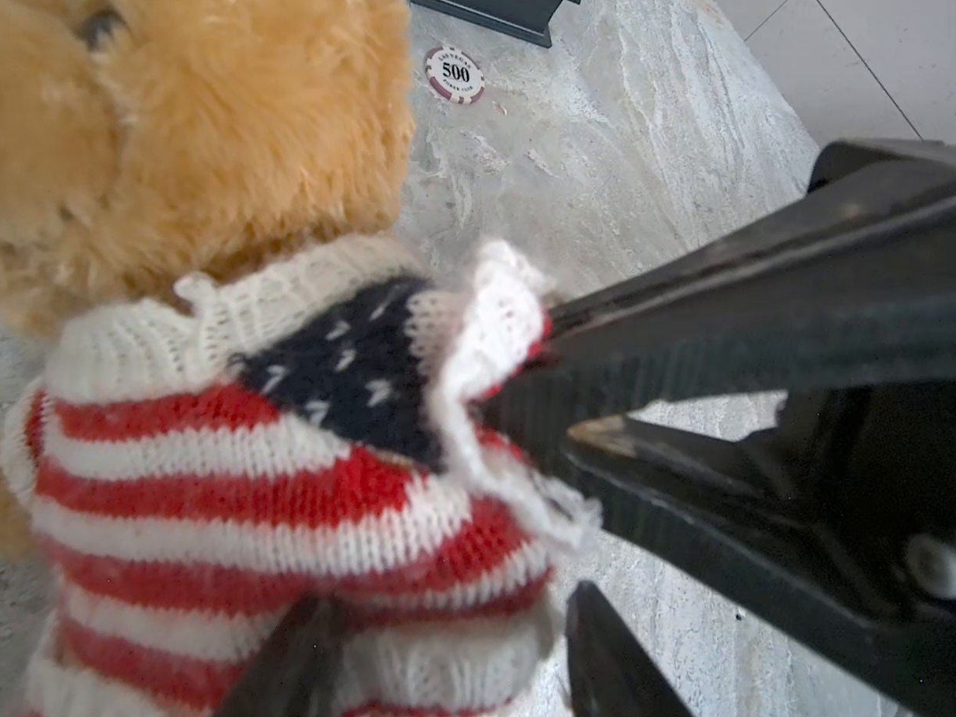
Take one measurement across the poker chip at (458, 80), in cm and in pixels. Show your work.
True span ≈ 4.1 cm
Endpoints: (431, 53), (477, 100)
Span in the image = √((477 − 431)² + (100 − 53)²) = 66 px
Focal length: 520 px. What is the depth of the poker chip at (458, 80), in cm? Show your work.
Distance = focal length × true span ÷ span in the image = 520 × 4.1 ÷ 66 = 32.3 cm
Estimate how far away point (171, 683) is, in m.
0.096
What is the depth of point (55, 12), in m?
0.089
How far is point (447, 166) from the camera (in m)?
0.305
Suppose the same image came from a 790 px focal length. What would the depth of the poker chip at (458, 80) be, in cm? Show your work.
Distance = focal length × true span ÷ span in the image = 790 × 4.1 ÷ 66 = 49.1 cm
